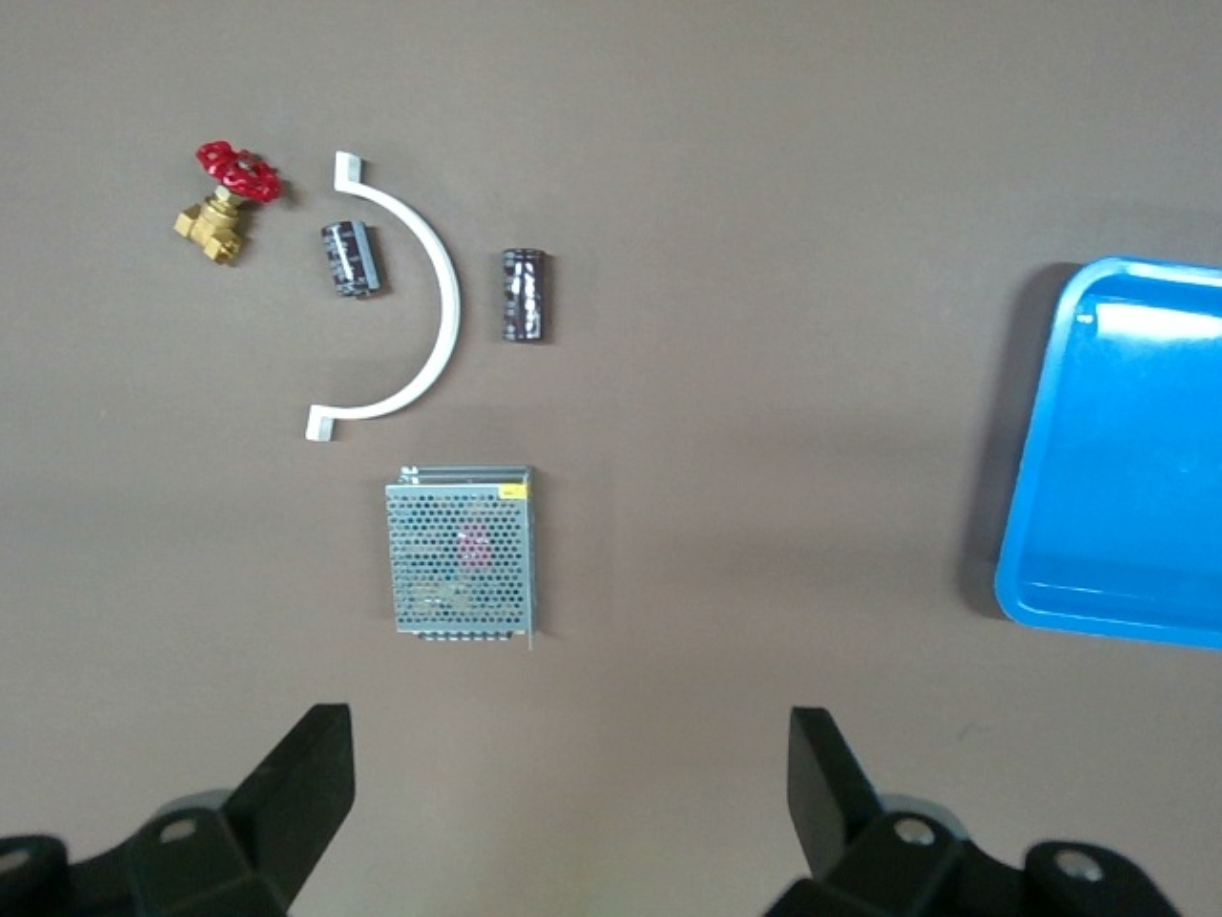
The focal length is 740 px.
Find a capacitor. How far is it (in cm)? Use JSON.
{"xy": [350, 253], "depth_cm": 49.7}
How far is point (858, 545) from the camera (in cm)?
55.8
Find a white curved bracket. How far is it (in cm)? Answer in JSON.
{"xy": [325, 415], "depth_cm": 52.0}
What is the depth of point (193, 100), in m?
0.505
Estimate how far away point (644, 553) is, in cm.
56.0
